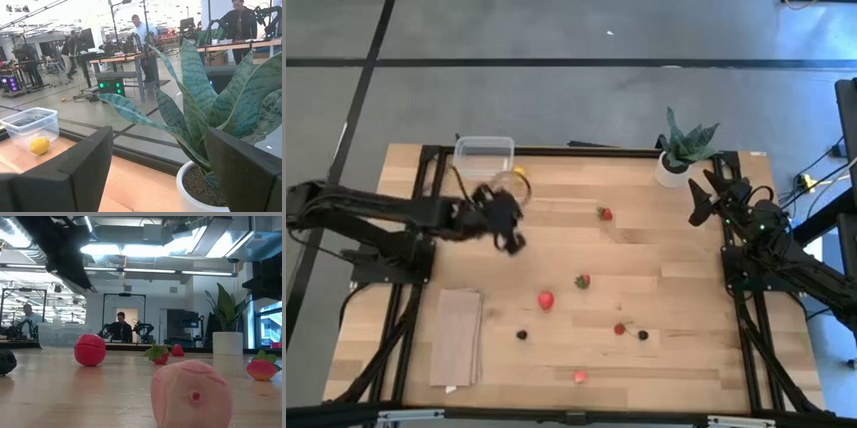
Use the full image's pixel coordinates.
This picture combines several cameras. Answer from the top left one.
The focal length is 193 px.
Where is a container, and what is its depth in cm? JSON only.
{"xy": [30, 126], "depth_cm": 56.4}
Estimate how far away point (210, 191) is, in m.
0.221
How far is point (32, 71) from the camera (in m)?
4.630
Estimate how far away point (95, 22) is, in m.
4.356
